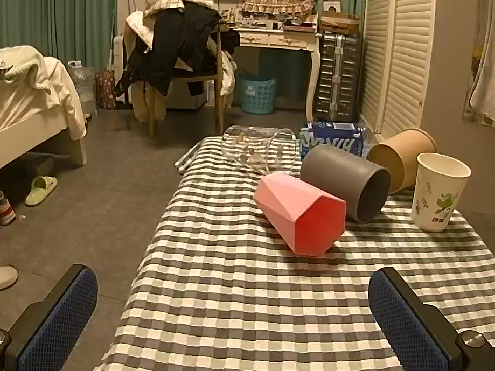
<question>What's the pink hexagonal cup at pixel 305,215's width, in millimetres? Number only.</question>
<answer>58</answer>
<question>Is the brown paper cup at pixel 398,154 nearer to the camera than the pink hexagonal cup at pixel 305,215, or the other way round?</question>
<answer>pink hexagonal cup</answer>
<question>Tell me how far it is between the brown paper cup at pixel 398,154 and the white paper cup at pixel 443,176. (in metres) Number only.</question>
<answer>0.09</answer>
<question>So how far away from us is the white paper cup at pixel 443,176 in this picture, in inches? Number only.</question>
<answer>12</answer>
